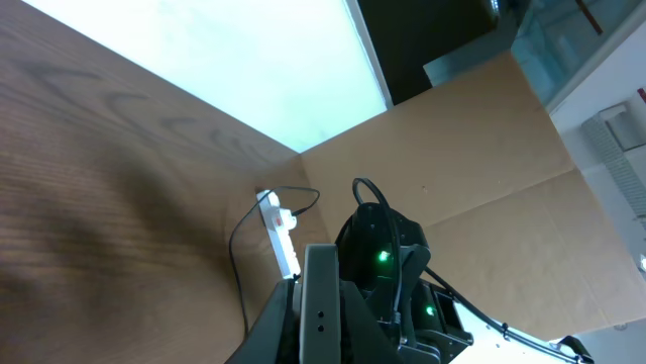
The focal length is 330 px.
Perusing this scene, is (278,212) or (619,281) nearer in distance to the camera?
(278,212)

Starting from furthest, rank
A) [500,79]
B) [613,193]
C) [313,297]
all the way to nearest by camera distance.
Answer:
[613,193], [500,79], [313,297]

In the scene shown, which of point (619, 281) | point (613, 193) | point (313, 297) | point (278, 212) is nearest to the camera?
point (313, 297)

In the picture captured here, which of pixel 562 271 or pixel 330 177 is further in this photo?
pixel 330 177

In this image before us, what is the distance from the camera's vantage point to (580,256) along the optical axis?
2.909ft

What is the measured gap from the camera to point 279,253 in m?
0.745

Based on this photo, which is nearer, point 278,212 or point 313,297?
point 313,297

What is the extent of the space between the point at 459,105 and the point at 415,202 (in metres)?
0.346

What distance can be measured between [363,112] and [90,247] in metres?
0.897

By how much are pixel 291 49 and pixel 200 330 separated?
53.5 centimetres

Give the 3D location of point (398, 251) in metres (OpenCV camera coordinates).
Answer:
(0.053, 0.050, 0.240)

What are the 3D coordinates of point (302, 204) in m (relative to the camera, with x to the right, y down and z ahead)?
(-0.074, 0.070, 1.051)

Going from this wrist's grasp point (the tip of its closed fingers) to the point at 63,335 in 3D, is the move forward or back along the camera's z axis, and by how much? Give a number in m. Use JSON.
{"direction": "forward", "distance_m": 0.204}

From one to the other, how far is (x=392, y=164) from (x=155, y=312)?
86.6 cm

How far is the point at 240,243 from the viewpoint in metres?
0.634

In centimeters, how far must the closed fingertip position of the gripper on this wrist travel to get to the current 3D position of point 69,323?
33.6

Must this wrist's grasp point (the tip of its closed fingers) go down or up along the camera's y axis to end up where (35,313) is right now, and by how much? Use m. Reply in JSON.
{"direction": "down", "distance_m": 0.082}

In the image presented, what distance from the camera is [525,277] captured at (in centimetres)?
92.3

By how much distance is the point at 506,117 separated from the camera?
1.004 meters

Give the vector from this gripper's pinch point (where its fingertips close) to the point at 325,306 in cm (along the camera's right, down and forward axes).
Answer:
(0.1, -0.5, -1.9)

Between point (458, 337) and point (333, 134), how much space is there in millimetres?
973

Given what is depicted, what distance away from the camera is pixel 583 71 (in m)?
1.738

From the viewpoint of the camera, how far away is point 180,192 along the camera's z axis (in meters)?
0.530

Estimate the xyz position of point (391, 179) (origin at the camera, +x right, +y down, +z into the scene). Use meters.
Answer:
(0.221, -0.011, 1.106)

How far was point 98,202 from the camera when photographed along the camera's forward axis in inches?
15.22

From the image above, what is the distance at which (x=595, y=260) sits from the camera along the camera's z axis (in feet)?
2.868

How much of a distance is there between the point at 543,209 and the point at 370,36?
0.687 metres
